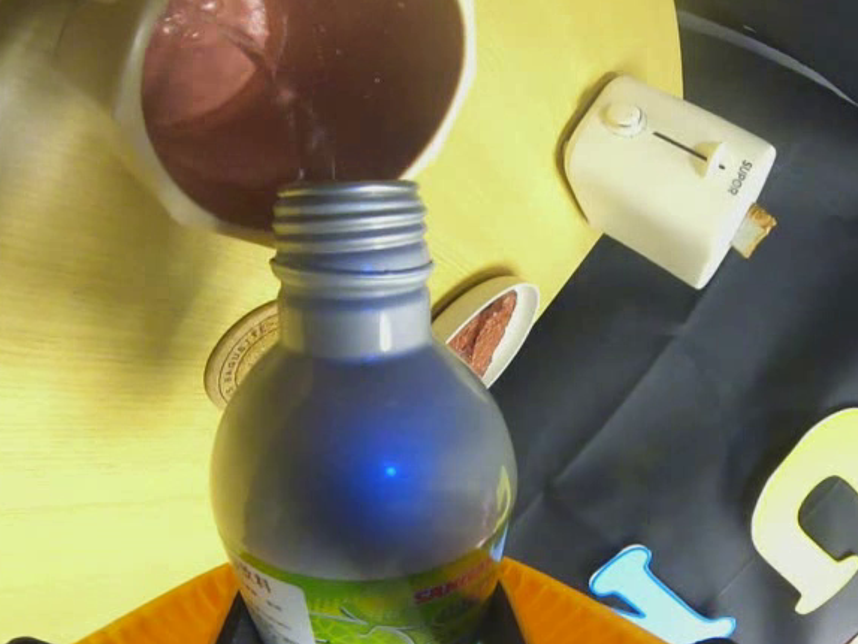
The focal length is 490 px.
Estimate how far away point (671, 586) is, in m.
0.546
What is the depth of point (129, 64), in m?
0.071
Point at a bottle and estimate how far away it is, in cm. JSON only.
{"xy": [363, 446], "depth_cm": 7.9}
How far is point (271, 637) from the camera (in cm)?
10.3
